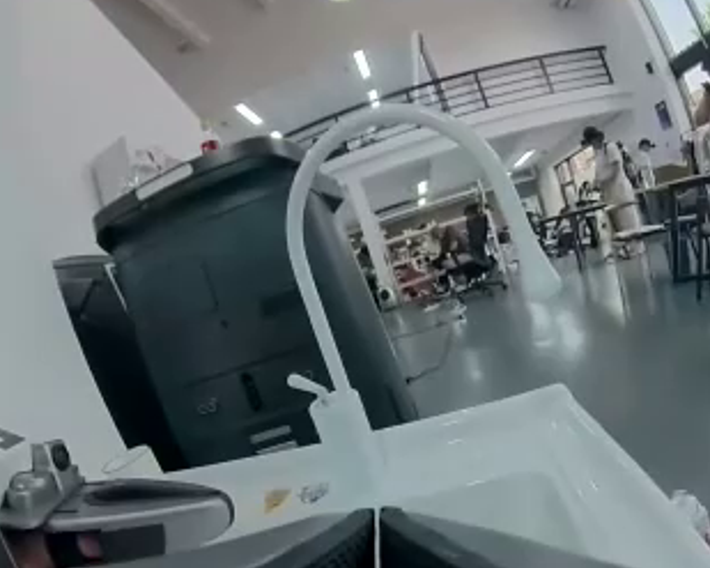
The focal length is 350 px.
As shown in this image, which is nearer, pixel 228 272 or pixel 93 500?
pixel 93 500

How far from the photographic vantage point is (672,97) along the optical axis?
3.668 metres

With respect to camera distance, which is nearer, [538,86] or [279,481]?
[279,481]

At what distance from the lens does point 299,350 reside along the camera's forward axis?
69.1 centimetres

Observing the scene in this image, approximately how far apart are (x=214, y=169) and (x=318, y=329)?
46.2 centimetres

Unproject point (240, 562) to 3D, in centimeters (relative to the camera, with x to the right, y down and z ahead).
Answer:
(-2.8, 6.2, 6.2)

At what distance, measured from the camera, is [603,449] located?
24.5 cm

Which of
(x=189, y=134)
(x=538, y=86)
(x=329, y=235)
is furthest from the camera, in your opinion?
(x=538, y=86)

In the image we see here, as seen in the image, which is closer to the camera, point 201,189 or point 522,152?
point 201,189

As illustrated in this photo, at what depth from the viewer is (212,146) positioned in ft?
3.301

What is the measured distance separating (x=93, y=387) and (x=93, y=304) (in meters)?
0.448

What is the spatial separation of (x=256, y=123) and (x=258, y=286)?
5.669 m

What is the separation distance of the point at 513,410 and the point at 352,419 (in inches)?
7.69

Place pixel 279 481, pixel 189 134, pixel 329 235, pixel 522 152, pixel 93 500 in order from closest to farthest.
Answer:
pixel 93 500, pixel 279 481, pixel 329 235, pixel 189 134, pixel 522 152

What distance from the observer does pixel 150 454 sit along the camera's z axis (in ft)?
1.430

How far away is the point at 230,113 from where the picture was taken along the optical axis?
540.5 centimetres

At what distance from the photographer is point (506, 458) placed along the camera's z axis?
1.015 feet

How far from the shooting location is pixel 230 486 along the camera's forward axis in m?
0.417

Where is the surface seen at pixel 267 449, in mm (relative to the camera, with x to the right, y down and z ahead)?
(-198, 358, 697)

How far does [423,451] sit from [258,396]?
43.6 cm

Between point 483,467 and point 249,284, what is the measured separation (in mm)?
549

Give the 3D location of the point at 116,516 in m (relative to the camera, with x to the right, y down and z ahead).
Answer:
(-0.129, 0.116, 0.139)

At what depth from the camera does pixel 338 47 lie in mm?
5060
